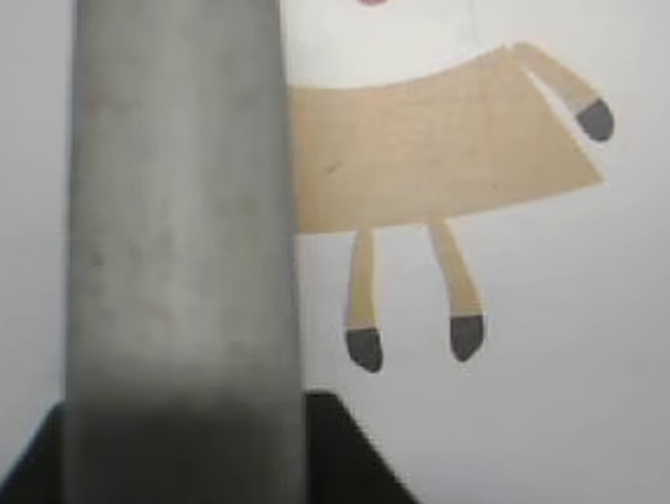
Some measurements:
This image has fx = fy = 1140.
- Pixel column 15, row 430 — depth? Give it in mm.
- 181 millimetres.
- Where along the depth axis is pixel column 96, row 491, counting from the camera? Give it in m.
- 0.080 metres.
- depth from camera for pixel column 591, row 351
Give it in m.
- 0.180 metres.
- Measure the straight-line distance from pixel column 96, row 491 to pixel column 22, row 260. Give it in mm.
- 108 millimetres.
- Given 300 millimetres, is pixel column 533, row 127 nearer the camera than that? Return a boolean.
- True
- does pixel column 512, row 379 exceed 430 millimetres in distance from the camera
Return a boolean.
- False
